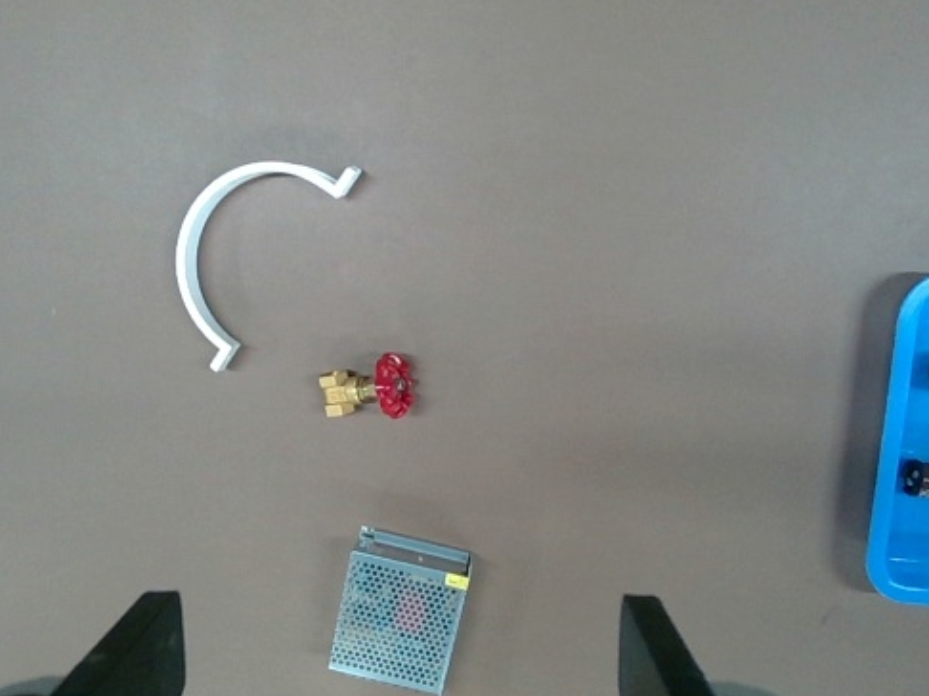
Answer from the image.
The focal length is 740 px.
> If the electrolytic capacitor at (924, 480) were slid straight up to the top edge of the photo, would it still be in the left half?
no
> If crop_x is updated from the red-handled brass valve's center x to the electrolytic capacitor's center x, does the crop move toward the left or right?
right
